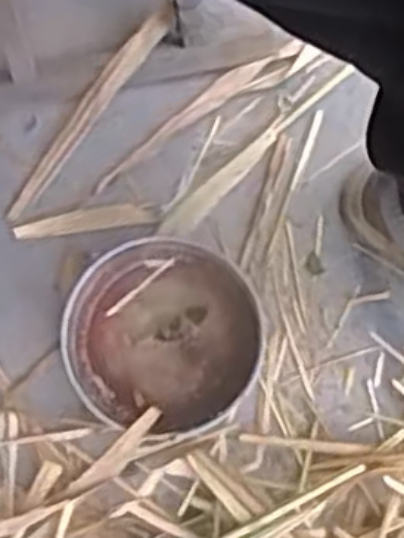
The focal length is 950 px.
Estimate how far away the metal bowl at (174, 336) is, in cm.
80.2
